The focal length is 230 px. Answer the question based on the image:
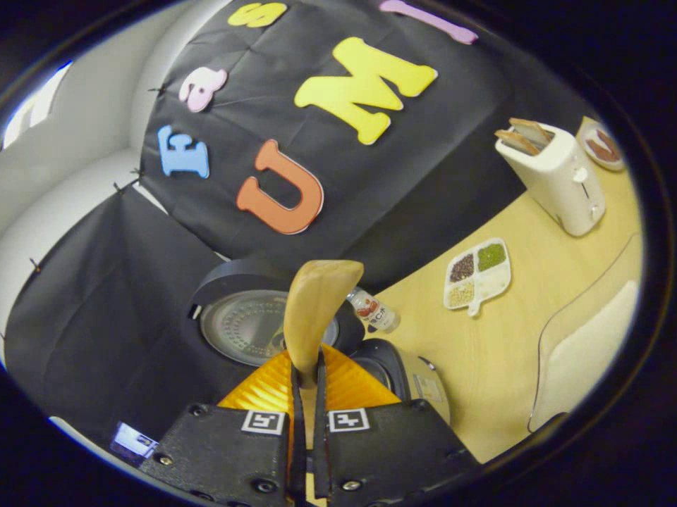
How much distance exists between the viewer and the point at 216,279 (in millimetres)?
179

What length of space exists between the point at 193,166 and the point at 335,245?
65.5 centimetres

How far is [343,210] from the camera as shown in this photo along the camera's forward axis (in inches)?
25.47

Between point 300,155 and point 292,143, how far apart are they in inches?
1.99

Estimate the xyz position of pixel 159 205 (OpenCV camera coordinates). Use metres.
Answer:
(-0.868, -0.284, 0.831)

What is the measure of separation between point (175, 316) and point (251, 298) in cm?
70.7

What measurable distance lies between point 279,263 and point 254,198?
0.28m

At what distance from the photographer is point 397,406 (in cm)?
6.5

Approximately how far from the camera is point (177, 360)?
1.897 ft

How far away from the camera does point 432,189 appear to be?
1.760 ft

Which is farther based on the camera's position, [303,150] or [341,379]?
[303,150]

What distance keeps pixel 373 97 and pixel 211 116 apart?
1.796 feet

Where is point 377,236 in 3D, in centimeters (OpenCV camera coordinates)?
(11.6, -5.7, 65.9)

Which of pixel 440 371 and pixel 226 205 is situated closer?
pixel 440 371

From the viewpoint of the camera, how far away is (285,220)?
716mm

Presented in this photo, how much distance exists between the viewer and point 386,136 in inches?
19.69

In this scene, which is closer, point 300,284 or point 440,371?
point 300,284

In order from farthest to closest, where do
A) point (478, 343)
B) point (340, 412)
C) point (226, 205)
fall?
1. point (226, 205)
2. point (478, 343)
3. point (340, 412)

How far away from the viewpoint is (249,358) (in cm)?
26.2

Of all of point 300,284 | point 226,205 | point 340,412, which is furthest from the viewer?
point 226,205

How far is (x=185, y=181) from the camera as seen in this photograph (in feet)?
2.41

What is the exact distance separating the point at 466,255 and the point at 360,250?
32.1 centimetres

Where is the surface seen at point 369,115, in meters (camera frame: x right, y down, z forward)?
(0.097, -0.402, 0.478)
